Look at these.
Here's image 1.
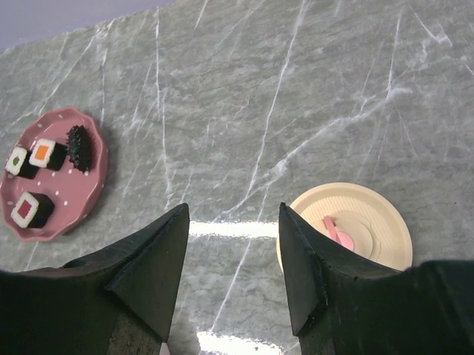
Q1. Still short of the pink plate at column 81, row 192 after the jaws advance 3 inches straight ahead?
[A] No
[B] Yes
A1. B

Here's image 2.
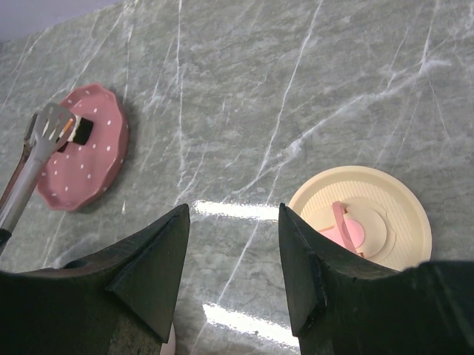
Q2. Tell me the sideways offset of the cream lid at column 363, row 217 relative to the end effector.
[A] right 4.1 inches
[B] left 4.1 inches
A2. A

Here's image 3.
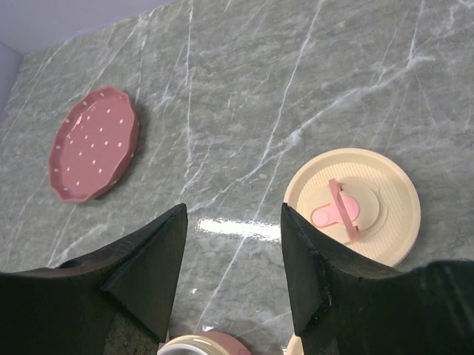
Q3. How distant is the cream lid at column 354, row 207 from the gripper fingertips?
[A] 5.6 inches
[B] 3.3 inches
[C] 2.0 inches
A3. A

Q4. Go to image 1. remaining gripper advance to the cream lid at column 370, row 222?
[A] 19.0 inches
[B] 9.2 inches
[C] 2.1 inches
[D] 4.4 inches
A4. C

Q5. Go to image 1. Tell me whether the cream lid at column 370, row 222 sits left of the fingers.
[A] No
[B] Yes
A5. A

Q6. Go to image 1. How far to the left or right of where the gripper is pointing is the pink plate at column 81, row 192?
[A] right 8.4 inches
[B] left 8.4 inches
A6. B

